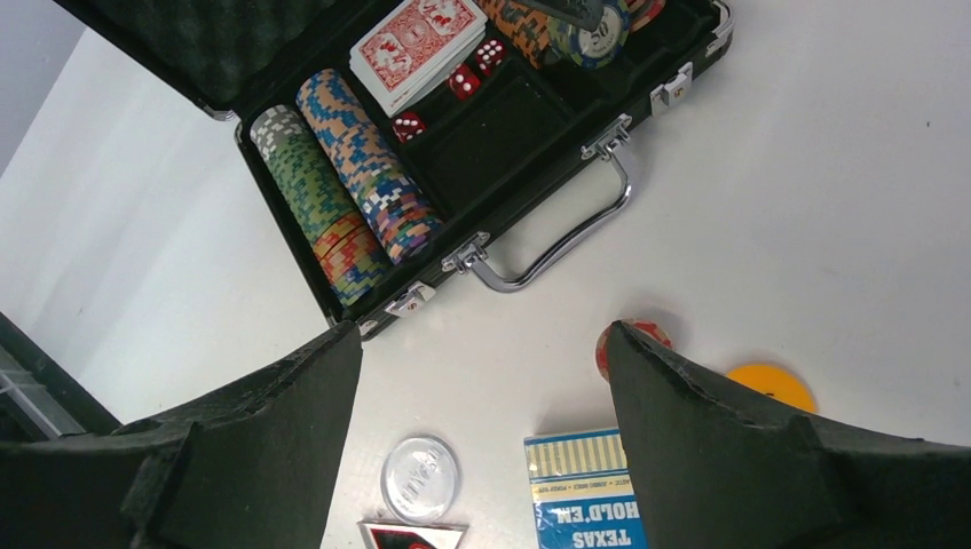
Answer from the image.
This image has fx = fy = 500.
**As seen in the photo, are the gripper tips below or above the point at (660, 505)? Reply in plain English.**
The gripper tips appear above the point at (660, 505) in the photo.

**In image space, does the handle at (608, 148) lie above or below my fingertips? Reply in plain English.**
In the picture, the handle at (608, 148) is above the fingertips.

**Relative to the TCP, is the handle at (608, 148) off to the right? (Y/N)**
Y

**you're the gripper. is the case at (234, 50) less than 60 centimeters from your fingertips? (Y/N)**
Y

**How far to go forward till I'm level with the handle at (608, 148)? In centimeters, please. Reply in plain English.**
Projected onto the approach axis, the distance from the fingertips to the handle at (608, 148) comes to 14.8 centimeters.

